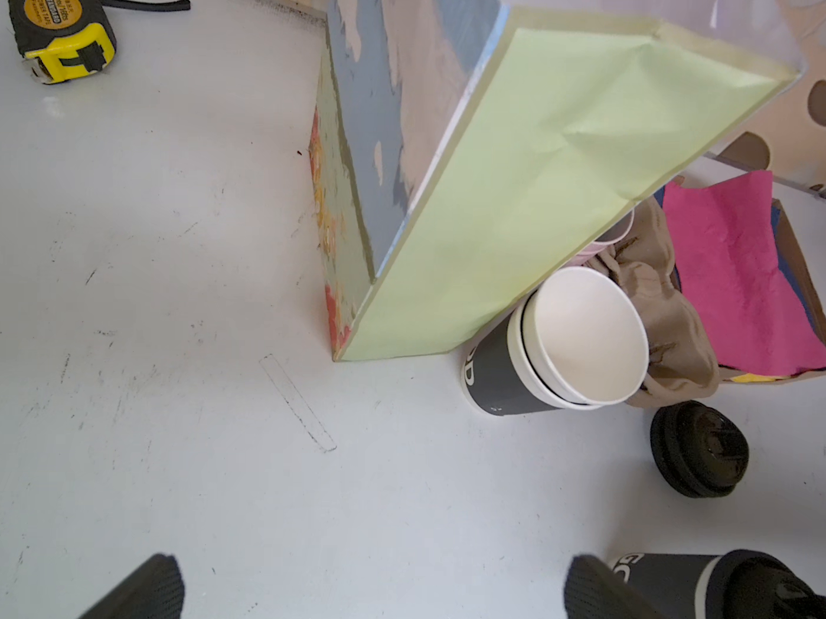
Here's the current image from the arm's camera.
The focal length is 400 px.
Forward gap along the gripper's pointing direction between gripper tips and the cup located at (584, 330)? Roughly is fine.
7 in
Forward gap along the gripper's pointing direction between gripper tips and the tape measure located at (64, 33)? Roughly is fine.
13 in
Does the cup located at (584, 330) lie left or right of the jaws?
Right
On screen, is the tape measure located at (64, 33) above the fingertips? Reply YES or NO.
YES
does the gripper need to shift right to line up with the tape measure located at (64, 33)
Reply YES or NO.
NO
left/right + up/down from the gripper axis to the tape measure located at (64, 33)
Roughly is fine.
10 in to the left / 6 in up
